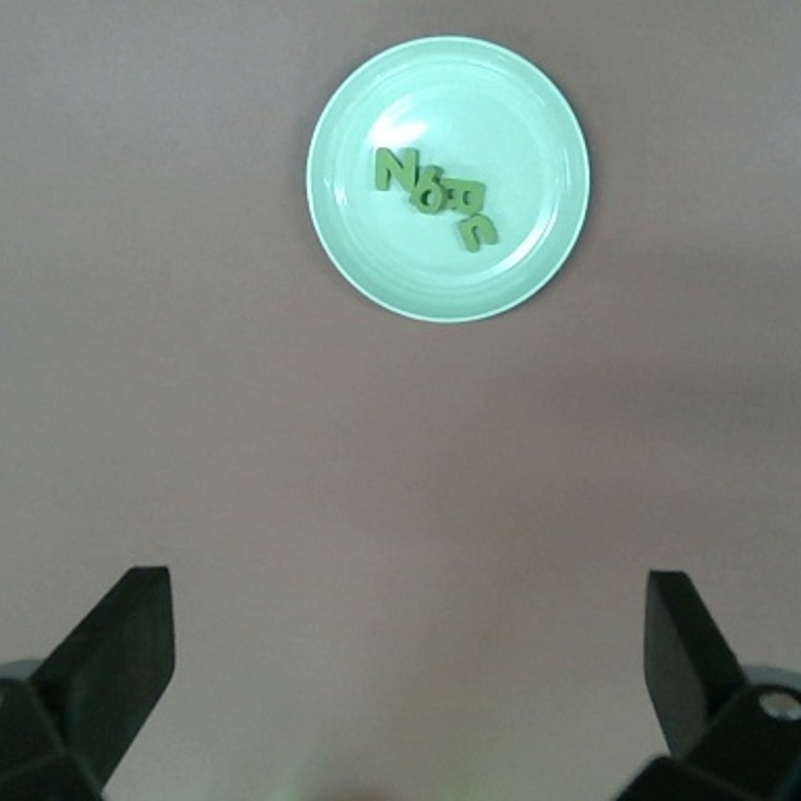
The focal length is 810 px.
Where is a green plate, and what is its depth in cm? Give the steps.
Position in the image: (445, 121)
Opposite edges: (448, 38), (448, 320)
Size in pixels = 320 − 38 = 282 px
Actual size ≈ 19.8 cm
Distance from the camera = focal length × actual size ÷ size in pixels = 810 × 19.8 ÷ 282 = 56.9 cm
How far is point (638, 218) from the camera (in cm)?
59.1
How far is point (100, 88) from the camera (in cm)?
58.7
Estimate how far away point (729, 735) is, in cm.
9.9
